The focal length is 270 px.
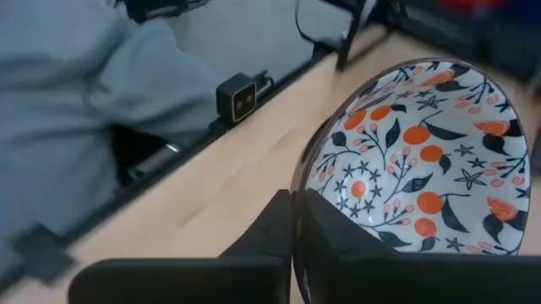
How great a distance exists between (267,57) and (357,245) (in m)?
2.054

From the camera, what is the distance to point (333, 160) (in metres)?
0.138

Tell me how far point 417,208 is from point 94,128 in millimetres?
534

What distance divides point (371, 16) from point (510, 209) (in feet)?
1.821

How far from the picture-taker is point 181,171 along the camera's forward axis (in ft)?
1.012

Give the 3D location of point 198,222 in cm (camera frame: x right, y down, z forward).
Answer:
(-6.9, 6.8, 27.3)

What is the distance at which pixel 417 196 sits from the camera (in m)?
0.156

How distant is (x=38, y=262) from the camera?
0.229 m

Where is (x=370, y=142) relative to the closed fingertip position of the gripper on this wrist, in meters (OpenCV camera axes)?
(0.044, -0.025, 0.038)

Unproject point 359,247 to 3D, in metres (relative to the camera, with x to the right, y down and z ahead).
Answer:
(0.021, 0.021, 0.063)

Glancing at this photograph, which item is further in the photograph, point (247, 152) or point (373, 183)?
point (247, 152)

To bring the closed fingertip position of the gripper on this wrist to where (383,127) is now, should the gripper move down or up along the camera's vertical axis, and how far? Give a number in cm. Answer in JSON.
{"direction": "up", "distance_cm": 3.3}

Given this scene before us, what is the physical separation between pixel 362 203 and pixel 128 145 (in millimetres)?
496

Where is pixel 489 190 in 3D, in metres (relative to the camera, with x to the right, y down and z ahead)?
(0.116, 0.019, 0.143)

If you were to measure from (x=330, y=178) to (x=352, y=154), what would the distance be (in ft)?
0.058

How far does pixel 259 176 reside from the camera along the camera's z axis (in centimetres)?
31.5

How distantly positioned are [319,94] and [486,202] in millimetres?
305

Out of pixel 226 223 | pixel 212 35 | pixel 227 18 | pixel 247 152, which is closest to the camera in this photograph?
pixel 226 223

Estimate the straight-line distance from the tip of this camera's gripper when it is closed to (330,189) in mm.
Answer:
37

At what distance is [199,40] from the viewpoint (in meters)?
2.043

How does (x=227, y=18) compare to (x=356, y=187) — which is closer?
(x=356, y=187)

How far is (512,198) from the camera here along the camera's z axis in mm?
137

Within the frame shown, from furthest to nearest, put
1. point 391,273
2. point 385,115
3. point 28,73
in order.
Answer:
point 28,73, point 385,115, point 391,273

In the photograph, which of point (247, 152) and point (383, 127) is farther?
point (247, 152)

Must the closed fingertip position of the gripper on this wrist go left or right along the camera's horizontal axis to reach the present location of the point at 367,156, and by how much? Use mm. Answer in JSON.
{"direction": "right", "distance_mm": 43}

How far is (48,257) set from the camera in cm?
23.2

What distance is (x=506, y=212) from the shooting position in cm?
13.7
